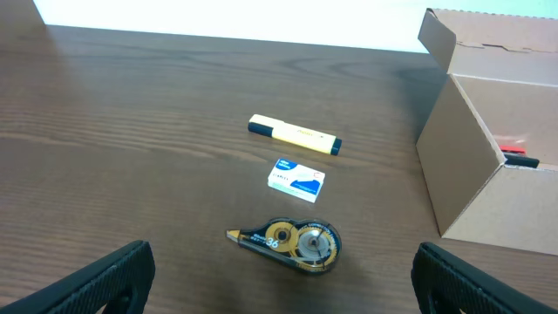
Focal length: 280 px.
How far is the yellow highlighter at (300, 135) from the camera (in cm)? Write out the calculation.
Actual size ≈ 11.4 cm
Endpoints: (250, 121), (339, 147)
Size in pixels = √((339 - 250)² + (147 - 121)²) = 93 px
Distance = focal length × actual size / size in pixels = 280 × 11.4 / 93 = 34.3 cm
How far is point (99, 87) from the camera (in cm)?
42.5
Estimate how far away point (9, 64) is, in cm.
46.6
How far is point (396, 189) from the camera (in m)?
0.304
